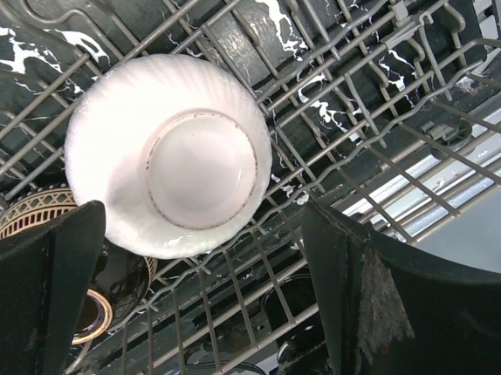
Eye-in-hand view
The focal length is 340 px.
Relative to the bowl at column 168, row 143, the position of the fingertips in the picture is lower.
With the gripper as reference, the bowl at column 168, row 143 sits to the left.
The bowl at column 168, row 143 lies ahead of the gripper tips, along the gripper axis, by 0.020 metres.
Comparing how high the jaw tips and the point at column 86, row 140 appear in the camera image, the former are lower.
